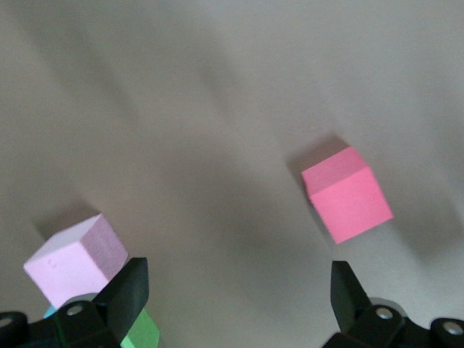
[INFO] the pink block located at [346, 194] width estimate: 5.9 centimeters
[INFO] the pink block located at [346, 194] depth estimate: 28.1 centimeters
